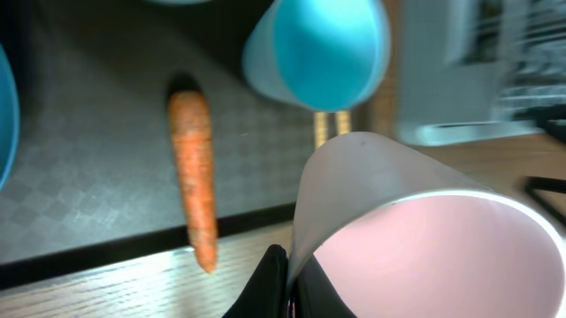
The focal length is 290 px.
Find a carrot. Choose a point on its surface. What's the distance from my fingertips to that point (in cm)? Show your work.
Where the fingertips would meet: at (282, 260), depth ≈ 9.5 cm
Carrot: at (189, 114), depth ≈ 19.1 cm
Ahead = object depth − fingertip depth = 19.1 − 9.5 = 9.6 cm
Right of the fingertips ≈ -6.2 cm
Down from the fingertips ≈ -6.4 cm
Total distance = √(ahead² + right² + down²) = √(9.6² + (-6.2)² + (-6.4)²) = 13.1 cm
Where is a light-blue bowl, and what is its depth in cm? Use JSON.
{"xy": [9, 94], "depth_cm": 14.0}
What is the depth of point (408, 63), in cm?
28.1
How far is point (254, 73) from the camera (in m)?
0.203
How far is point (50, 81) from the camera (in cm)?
17.8
